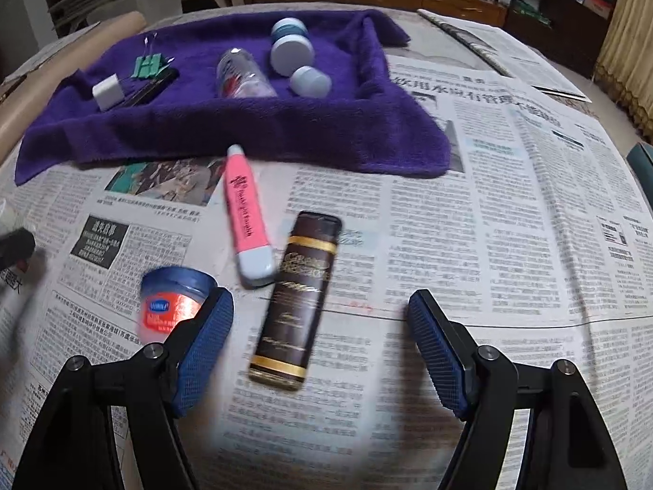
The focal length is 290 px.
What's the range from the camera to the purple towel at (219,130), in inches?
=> ~6.3 in
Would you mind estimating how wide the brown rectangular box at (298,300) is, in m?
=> ~0.022 m
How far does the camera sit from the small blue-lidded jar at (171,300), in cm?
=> ~10.2 cm
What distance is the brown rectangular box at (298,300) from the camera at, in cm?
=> ~11.4 cm
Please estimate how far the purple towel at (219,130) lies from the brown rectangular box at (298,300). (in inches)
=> ~4.3 in
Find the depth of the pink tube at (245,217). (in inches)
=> ~5.3 in
